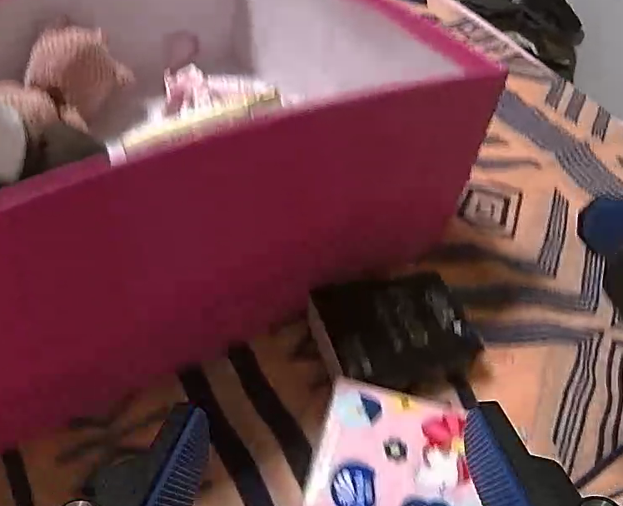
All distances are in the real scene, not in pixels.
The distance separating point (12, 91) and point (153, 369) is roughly 19cm.
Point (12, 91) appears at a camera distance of 25cm.
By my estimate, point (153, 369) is 18cm from the camera.
